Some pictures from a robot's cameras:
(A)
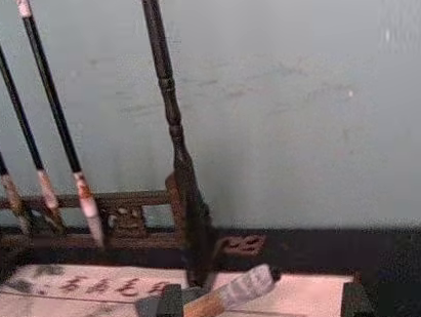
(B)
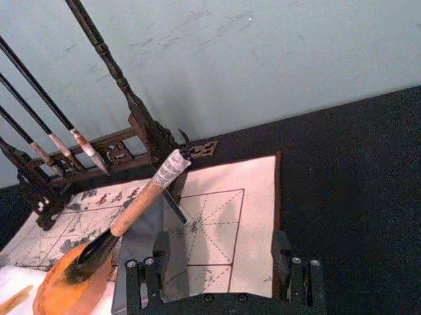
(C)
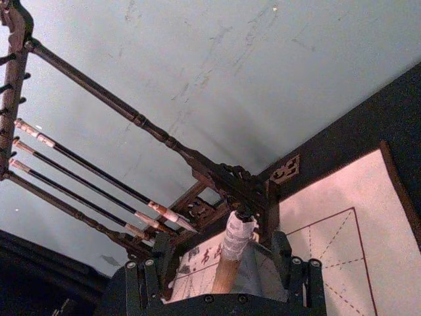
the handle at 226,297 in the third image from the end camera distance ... 212 mm
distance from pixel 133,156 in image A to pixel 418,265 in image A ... 342 mm
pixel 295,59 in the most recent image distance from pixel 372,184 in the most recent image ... 163 mm
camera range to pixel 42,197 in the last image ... 408 mm
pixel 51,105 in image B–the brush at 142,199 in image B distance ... 207 mm
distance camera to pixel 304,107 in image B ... 388 mm
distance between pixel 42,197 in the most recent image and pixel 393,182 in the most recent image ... 461 mm
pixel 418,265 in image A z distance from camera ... 363 mm
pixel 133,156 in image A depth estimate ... 510 mm
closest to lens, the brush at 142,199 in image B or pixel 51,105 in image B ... the brush at 142,199 in image B
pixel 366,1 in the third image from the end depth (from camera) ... 357 mm
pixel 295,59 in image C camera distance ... 303 mm
